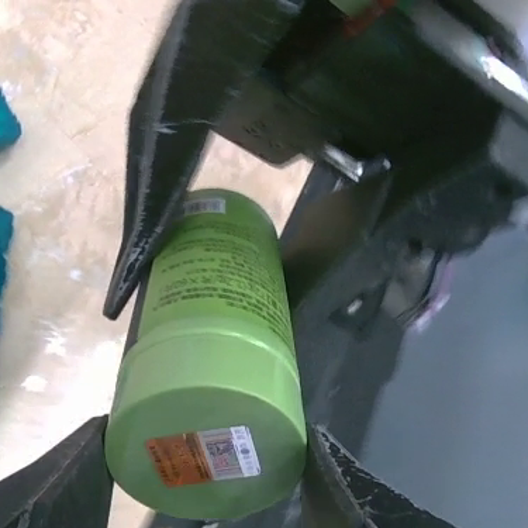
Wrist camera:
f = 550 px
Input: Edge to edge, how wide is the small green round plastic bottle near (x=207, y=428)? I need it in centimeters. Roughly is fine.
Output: Somewhere near 4 centimeters.
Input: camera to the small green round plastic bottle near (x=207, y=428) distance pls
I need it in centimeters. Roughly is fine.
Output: It's roughly 12 centimeters from the lens.
